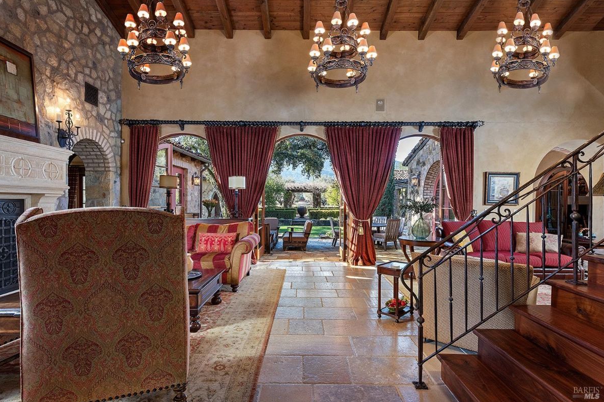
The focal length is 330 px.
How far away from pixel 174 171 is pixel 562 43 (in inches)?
354

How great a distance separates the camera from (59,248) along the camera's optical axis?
1.47 metres

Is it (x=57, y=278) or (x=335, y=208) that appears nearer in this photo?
(x=57, y=278)

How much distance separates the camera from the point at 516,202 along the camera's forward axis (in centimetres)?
610

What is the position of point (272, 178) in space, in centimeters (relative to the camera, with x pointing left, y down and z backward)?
(149, -114, -1652)

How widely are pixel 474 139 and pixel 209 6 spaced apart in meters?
5.43

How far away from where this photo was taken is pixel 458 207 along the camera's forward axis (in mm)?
6135

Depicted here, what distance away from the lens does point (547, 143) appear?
6181 millimetres

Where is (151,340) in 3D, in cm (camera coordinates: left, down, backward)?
(75, 70, -163)

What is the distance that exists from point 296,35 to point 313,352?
227 inches

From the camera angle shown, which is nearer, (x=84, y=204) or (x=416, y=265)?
(x=416, y=265)

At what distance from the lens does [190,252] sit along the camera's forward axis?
182 inches

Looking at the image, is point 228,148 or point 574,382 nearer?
point 574,382

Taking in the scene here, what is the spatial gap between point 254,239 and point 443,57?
4.98 m

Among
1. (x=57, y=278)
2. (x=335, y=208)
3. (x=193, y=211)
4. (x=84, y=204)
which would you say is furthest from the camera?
(x=335, y=208)

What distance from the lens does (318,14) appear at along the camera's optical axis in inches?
233

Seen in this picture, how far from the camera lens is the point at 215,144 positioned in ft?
20.2

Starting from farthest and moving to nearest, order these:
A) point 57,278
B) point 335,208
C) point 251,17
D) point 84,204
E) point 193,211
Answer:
point 335,208 → point 193,211 → point 84,204 → point 251,17 → point 57,278

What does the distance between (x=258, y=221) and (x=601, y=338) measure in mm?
5595

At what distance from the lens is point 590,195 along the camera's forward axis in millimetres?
1933

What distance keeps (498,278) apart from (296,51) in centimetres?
544

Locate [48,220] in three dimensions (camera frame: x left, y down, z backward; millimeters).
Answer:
(1131, 85, -1457)

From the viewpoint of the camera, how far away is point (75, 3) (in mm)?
4956
